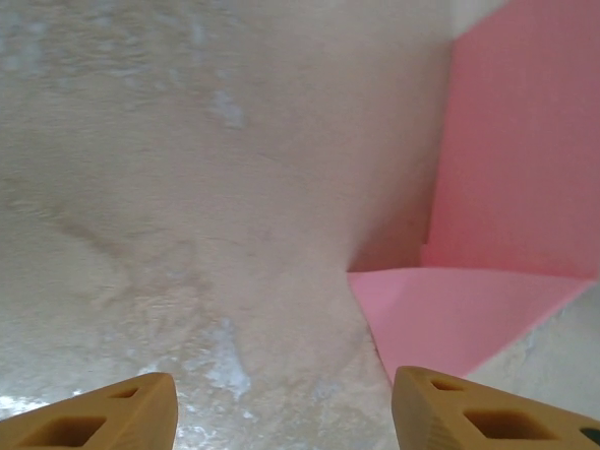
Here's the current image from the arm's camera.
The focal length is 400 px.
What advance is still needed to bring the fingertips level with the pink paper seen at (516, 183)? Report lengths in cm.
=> 7.6
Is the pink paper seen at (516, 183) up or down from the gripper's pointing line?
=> up
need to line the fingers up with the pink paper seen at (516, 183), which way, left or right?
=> right
